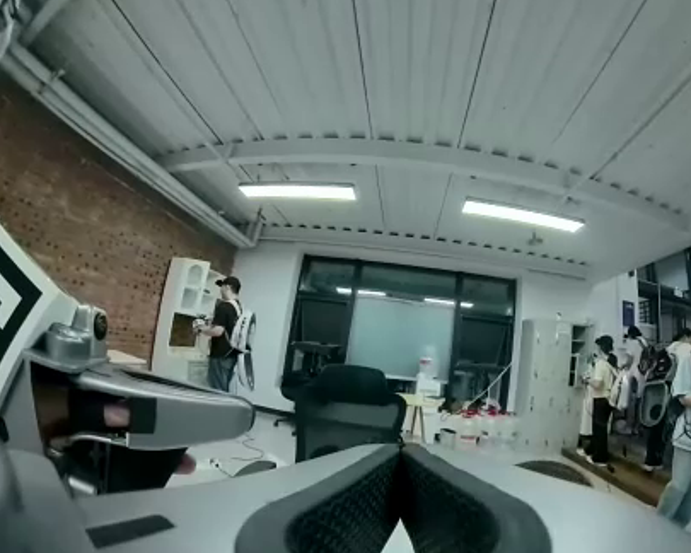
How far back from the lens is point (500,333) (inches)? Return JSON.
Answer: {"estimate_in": 136.3}
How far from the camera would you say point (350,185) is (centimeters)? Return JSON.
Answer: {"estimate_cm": 236.3}
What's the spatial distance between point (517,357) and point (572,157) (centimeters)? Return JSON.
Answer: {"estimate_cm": 276.6}
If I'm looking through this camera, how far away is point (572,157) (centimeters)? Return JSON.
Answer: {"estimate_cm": 158.3}
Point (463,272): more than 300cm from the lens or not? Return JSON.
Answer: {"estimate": true}
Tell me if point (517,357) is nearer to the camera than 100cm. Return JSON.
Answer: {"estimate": false}
